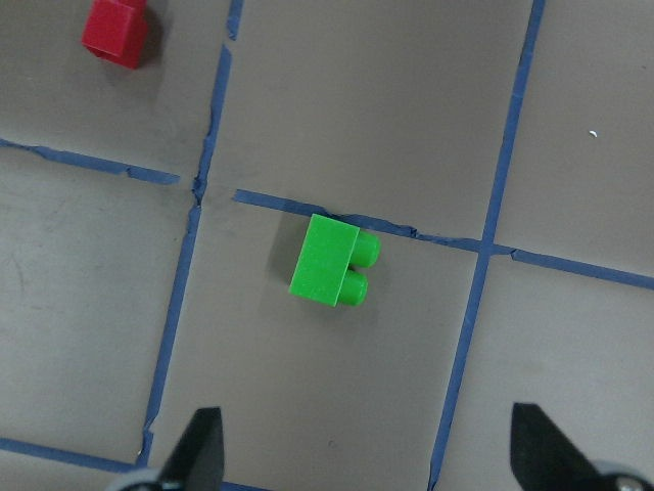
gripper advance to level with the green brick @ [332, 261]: 0.201 meters.
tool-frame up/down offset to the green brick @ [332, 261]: 0.024 meters up.
